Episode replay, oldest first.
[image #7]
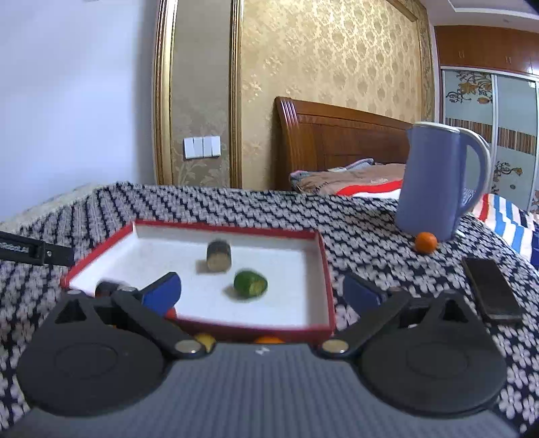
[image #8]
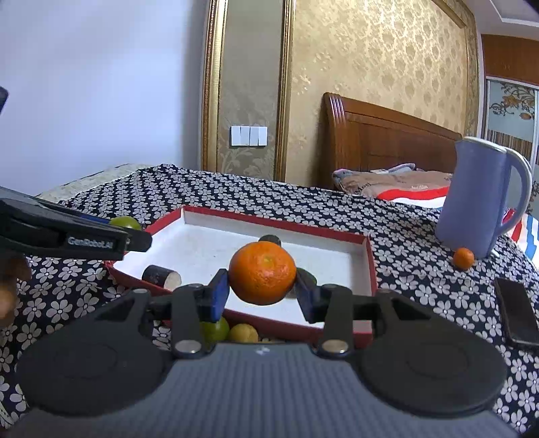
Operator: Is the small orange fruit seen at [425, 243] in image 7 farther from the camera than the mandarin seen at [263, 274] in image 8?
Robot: Yes.
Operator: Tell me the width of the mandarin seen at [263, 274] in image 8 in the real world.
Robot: 3.8 centimeters.
